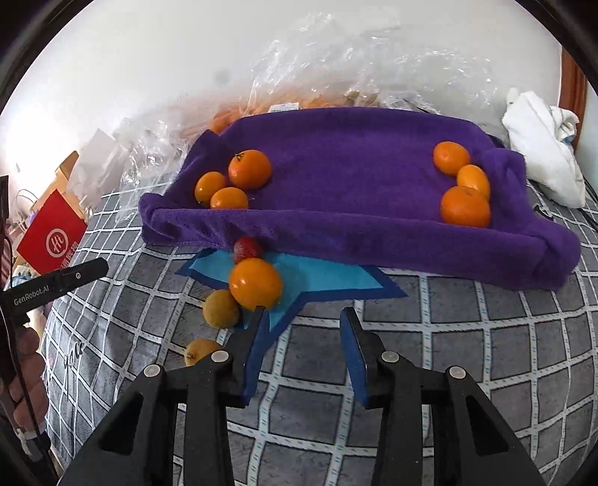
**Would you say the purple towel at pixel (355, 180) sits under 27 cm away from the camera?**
Yes

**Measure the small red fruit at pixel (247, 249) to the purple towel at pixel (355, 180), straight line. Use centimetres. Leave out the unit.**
11.8

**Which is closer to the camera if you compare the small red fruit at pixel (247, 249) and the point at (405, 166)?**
small red fruit at pixel (247, 249)

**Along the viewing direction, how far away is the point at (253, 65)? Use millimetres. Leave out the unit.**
290

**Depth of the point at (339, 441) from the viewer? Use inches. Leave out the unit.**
3.5

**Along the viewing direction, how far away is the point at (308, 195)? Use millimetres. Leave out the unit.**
198

